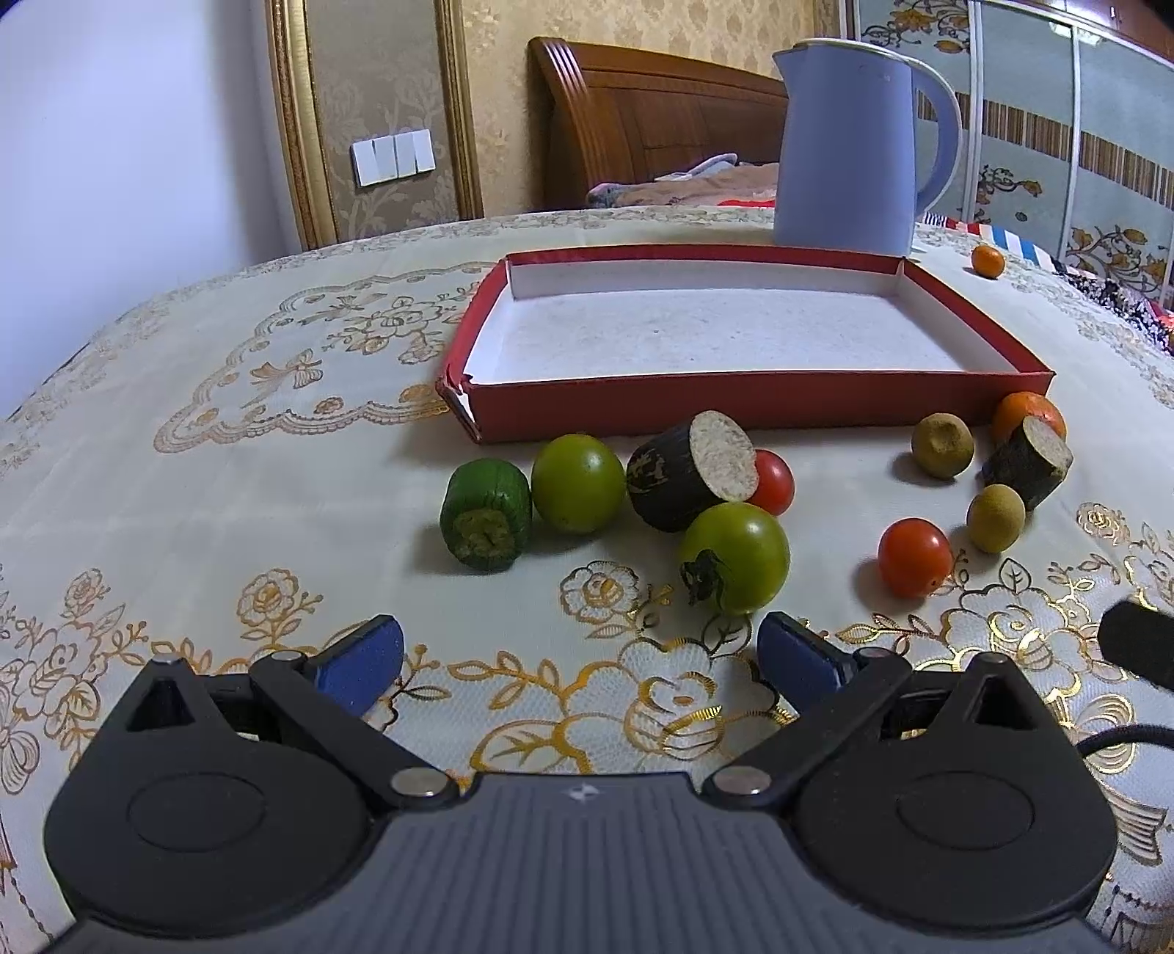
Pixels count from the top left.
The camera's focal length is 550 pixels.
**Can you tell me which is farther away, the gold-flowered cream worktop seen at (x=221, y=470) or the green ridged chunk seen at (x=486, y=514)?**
the gold-flowered cream worktop

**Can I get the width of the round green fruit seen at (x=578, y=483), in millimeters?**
approximately 32 millimeters

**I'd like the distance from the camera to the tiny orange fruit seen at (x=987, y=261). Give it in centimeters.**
approximately 46.2 centimeters

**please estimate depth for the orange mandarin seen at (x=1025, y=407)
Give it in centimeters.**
approximately 20.1 centimeters

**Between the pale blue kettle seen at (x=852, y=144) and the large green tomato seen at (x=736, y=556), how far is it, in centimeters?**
approximately 45.9 centimeters

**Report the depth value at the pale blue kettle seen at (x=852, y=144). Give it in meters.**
approximately 0.387 meters

